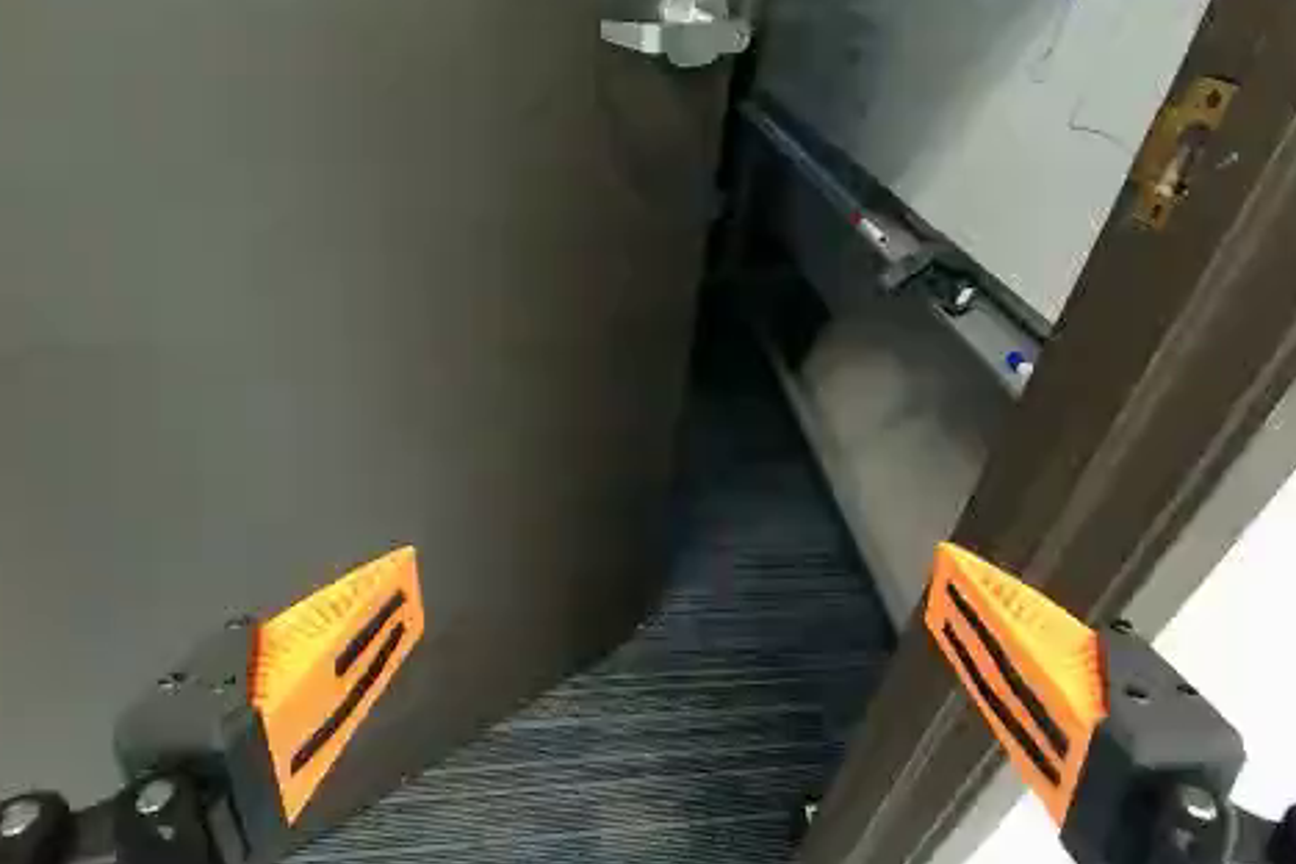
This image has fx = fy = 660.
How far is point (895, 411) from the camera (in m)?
1.447
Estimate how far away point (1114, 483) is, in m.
0.344
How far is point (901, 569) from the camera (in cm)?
133.3
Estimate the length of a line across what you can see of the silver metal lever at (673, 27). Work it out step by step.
Physical size ≈ 8.0 cm
Endpoints: (656, 0), (700, 67)
Apparent size = √((700 - 656)² + (67 - 0)²) = 80 px
